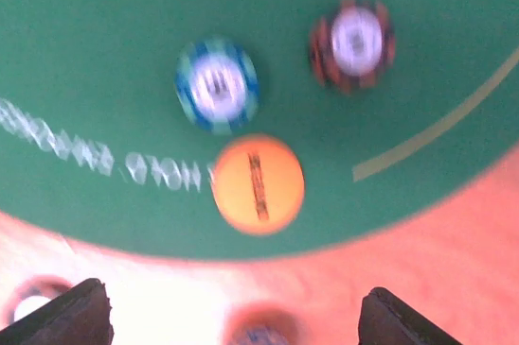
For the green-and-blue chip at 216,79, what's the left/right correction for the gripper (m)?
The lateral offset of the green-and-blue chip at 216,79 from the gripper fingertips is 0.012 m left.
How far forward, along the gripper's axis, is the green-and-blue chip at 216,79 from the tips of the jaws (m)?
The forward offset of the green-and-blue chip at 216,79 from the gripper's fingertips along the gripper's axis is 0.114 m.
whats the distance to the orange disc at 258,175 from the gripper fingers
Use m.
The distance separating the orange disc at 258,175 from the fingertips is 0.109 m.
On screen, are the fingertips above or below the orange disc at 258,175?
In the 2D image, the fingertips are below the orange disc at 258,175.
